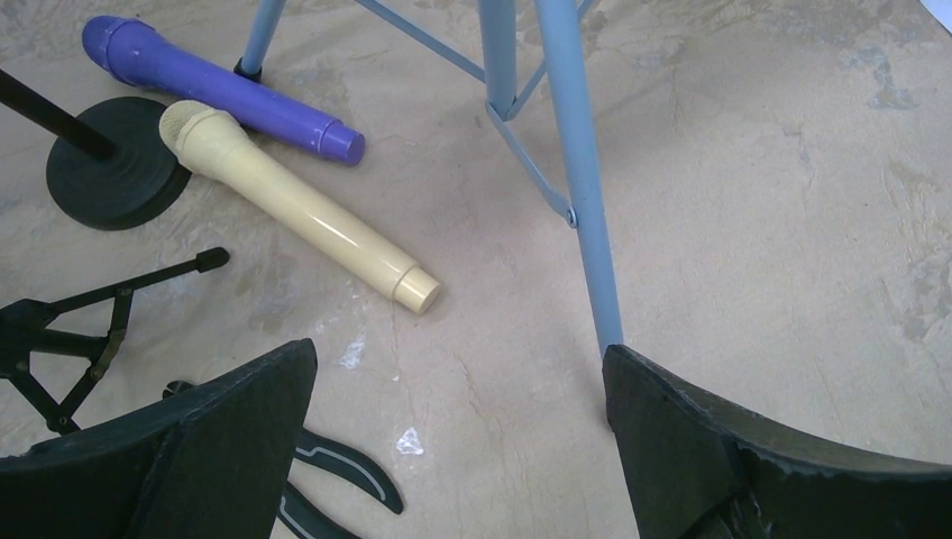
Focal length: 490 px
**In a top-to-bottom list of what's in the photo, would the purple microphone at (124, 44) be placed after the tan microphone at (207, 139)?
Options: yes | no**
no

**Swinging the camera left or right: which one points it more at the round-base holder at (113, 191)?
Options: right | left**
left

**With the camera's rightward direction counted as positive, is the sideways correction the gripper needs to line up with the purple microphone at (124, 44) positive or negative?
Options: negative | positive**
negative

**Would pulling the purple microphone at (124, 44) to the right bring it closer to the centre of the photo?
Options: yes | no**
yes

